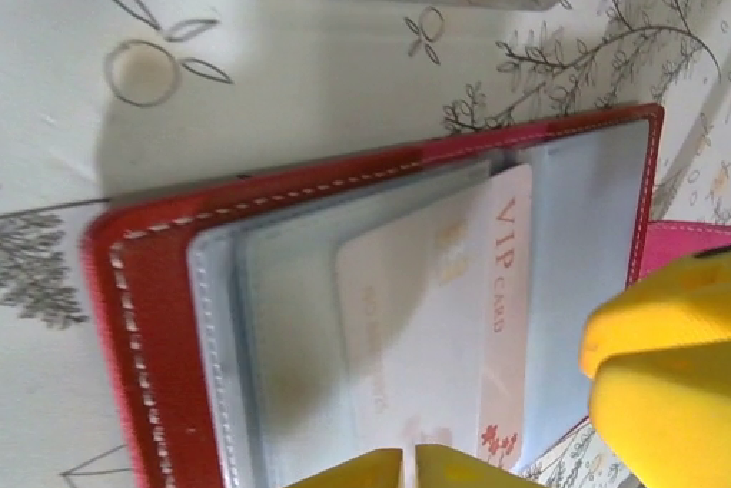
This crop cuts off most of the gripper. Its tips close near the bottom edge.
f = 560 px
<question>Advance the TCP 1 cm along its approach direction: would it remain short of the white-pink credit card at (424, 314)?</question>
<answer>Yes.</answer>
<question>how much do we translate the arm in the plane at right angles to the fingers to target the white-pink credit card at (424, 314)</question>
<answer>0.3 cm right, 1.5 cm up.</answer>
